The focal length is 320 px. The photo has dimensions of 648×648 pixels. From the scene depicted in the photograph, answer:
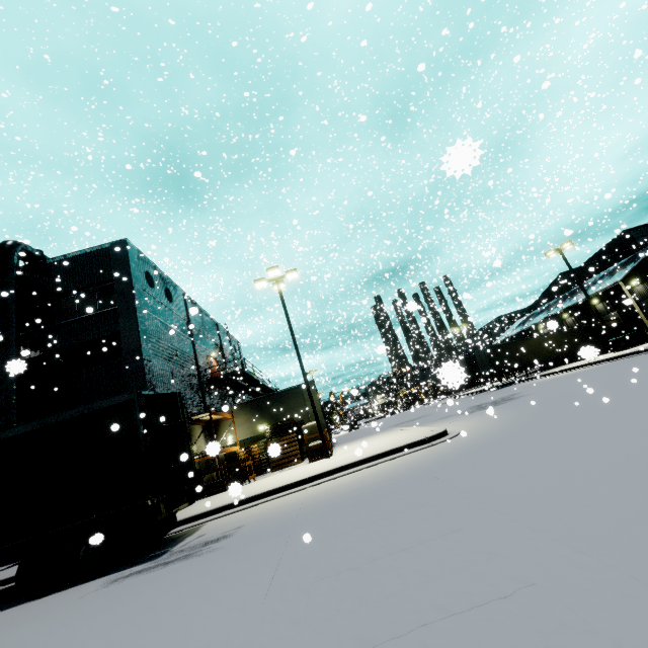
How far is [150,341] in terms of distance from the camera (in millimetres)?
18641

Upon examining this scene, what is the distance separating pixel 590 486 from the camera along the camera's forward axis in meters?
3.80

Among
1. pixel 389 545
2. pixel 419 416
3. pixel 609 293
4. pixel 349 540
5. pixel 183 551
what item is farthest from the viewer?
pixel 609 293

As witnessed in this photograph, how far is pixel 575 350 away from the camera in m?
34.2

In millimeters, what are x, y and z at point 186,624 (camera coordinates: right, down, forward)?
(-1556, 3406, 3676)

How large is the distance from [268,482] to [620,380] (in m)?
13.9

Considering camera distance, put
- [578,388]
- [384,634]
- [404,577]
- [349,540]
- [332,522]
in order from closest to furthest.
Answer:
[384,634] < [404,577] < [349,540] < [332,522] < [578,388]

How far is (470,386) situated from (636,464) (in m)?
83.4

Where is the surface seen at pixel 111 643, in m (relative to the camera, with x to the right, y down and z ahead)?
(-2.48, 3.74, 3.79)

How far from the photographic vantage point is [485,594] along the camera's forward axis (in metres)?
2.51

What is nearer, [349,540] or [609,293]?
[349,540]

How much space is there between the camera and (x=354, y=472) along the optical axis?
10.5 metres

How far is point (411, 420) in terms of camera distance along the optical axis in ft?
93.9

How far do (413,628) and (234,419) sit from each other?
905 inches

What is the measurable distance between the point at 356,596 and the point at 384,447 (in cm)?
985

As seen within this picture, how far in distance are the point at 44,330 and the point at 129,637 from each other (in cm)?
1923

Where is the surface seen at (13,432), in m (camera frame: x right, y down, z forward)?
(-8.04, 2.82, 8.39)

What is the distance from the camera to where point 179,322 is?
24.5m

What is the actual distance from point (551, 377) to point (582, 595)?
29.2m

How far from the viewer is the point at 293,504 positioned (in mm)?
8523

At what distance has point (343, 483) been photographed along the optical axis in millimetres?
9234

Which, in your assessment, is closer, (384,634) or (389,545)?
(384,634)

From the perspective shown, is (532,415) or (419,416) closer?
(532,415)
